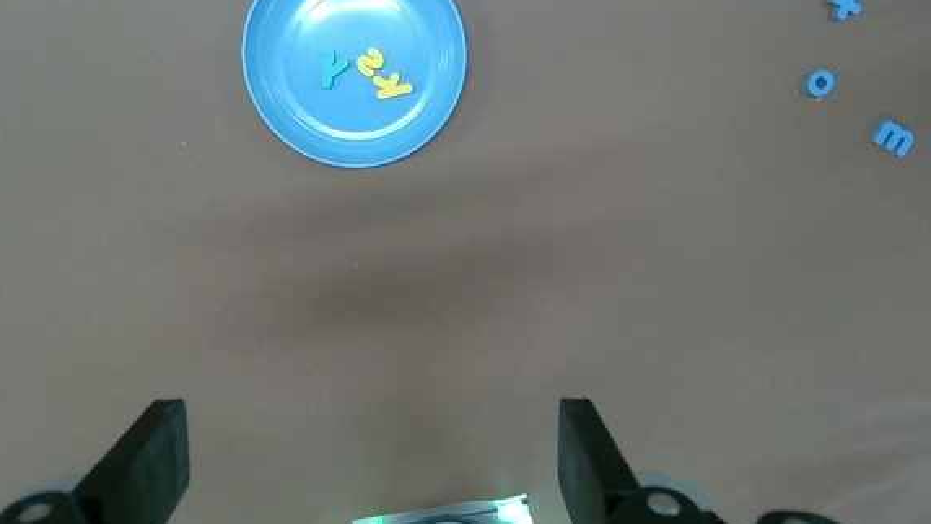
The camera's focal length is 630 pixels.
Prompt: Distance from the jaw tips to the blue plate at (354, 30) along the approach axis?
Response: 41.9 cm

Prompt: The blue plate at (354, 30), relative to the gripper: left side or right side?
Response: Left

